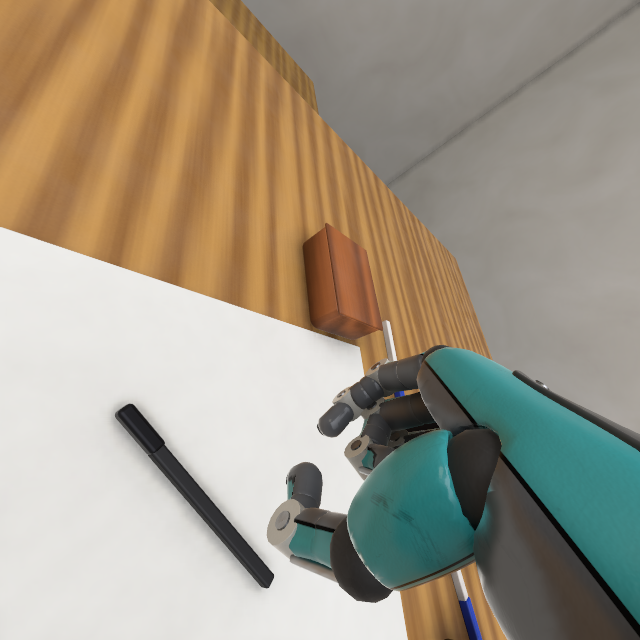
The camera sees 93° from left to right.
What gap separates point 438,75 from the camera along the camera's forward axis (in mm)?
1794

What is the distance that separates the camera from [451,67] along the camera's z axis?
1764 millimetres

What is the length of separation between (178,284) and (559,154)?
2192mm

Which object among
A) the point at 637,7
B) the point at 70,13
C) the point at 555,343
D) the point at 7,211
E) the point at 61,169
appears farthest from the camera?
the point at 637,7

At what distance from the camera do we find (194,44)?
40.1cm

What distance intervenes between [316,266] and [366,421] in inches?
11.45

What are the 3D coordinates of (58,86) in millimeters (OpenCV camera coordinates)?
(-206, -184, 239)

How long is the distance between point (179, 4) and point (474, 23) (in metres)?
1.914

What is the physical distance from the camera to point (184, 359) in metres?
0.230

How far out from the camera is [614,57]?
1599 millimetres

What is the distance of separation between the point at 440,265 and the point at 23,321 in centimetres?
98.6

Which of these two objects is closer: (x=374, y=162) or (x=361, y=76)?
(x=361, y=76)

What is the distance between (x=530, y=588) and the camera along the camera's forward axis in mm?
37

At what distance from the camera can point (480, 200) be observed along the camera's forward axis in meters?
1.907

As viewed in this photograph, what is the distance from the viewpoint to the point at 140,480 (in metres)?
0.183

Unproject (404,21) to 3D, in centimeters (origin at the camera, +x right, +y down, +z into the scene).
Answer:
(43.1, -152.4, 155.2)

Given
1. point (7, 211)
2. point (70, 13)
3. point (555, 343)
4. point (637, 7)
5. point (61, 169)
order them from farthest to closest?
point (637, 7) → point (555, 343) → point (70, 13) → point (61, 169) → point (7, 211)

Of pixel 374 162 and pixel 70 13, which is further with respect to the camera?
pixel 374 162

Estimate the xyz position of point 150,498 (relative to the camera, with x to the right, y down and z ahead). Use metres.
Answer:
(-0.102, 0.108, 0.183)

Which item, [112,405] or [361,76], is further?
[361,76]

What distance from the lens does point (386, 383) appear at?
0.105m

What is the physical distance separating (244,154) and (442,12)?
190.2cm

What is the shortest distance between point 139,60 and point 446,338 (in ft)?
2.368
